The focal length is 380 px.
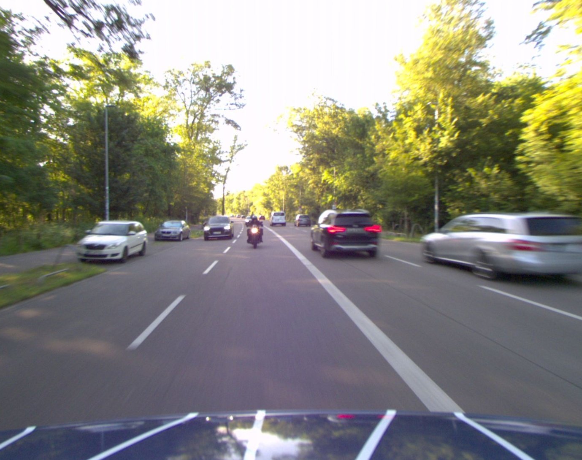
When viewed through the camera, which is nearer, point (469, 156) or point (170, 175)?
point (469, 156)

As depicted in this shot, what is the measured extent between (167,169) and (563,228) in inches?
1526

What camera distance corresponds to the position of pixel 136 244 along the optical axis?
48.0 feet

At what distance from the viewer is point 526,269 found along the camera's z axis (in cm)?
747

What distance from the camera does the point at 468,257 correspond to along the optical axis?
9.46 meters

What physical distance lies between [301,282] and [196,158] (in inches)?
2041

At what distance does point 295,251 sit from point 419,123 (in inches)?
577

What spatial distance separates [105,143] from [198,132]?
115 ft

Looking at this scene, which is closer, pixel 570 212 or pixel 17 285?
pixel 17 285

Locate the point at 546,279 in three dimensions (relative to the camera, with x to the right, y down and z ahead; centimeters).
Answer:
(431, 83, 700)

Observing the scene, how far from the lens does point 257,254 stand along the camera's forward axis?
1608 cm

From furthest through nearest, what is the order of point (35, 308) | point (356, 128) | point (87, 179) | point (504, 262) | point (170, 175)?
point (356, 128) → point (170, 175) → point (87, 179) → point (504, 262) → point (35, 308)

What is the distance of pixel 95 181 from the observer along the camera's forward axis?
24587 millimetres

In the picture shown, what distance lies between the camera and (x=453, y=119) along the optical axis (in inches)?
1058

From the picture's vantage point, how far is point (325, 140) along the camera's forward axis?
64.9 meters

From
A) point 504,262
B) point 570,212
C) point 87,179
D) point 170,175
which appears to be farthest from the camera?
point 170,175

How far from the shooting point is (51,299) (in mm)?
8015

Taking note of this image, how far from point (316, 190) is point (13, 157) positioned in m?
45.5

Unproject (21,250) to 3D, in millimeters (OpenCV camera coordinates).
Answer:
(-11459, 856, 15323)

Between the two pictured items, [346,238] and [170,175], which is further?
[170,175]

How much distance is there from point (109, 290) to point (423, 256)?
1079 cm

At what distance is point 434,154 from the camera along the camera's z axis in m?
24.1

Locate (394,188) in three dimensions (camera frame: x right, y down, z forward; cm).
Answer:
(577, -243, 2268)
